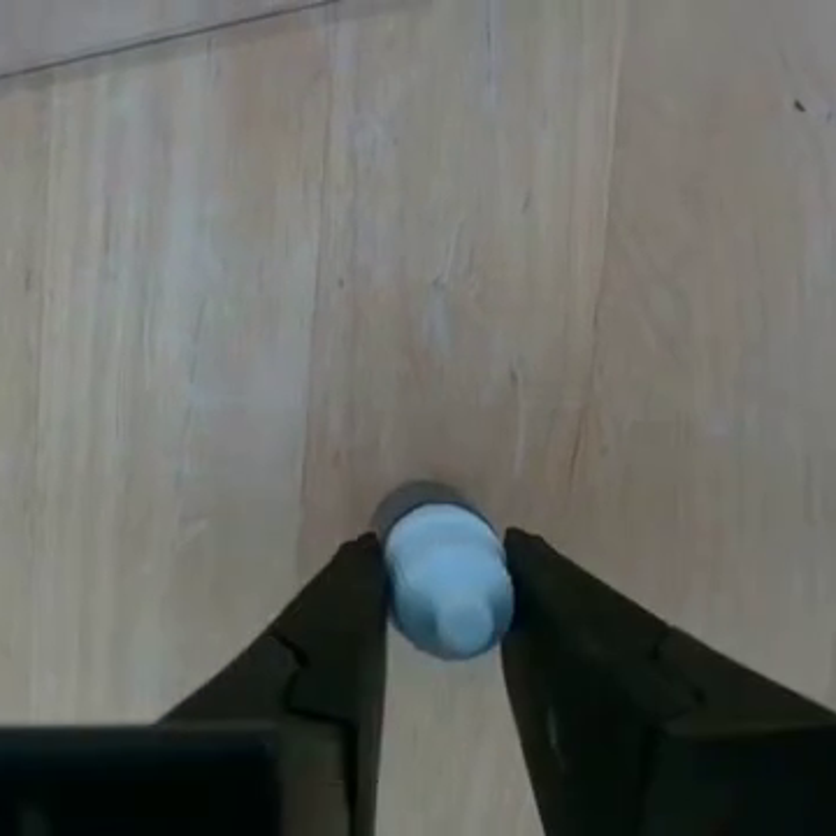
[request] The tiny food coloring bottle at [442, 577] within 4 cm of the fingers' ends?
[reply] yes
